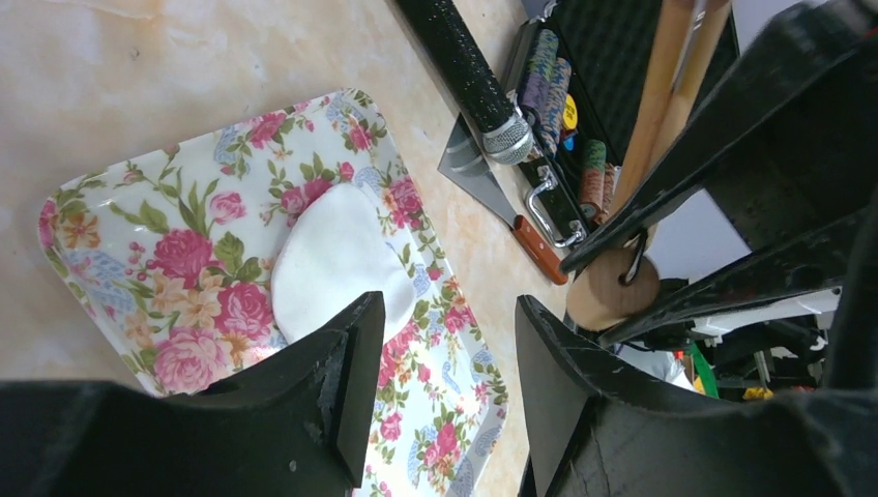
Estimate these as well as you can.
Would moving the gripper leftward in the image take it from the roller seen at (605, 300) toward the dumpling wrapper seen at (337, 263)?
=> yes
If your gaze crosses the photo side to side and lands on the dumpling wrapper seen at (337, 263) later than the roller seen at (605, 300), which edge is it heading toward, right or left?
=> left
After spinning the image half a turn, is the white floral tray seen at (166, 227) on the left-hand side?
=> no
